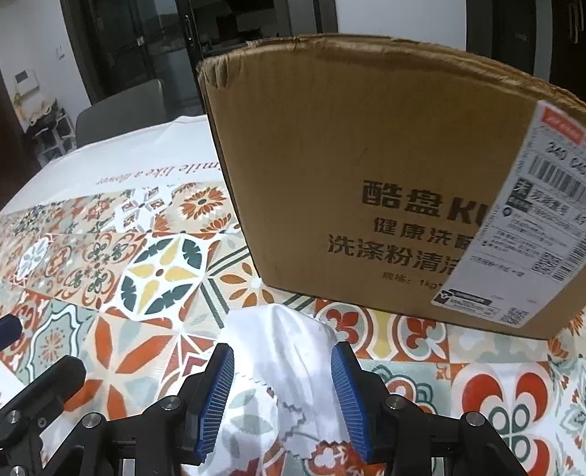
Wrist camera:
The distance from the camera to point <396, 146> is 9.3 cm.
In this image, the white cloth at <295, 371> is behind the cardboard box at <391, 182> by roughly 2.8 cm.
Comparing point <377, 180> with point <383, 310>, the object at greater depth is point <383, 310>.
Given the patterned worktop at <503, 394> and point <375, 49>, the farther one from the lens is the patterned worktop at <503, 394>.
